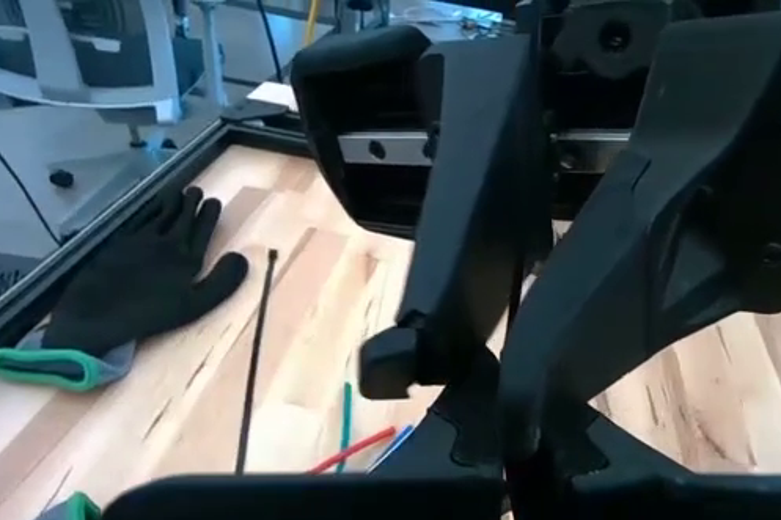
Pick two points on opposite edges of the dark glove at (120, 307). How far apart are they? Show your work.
Real span ≈ 17.8 cm
Edges: (32, 381), (213, 230)
Span in pixels = √((213 − 32)² + (381 − 230)²) = 236 px
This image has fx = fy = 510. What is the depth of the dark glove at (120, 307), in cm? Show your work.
Depth = focal length × real span / span in pixels = 510 × 17.8 / 236 = 38.5 cm
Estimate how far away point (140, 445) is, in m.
0.315
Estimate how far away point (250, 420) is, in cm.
33.9
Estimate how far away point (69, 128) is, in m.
2.024
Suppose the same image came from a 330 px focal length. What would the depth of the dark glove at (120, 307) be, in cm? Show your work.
Depth = focal length × real span / span in pixels = 330 × 17.8 / 236 = 24.9 cm
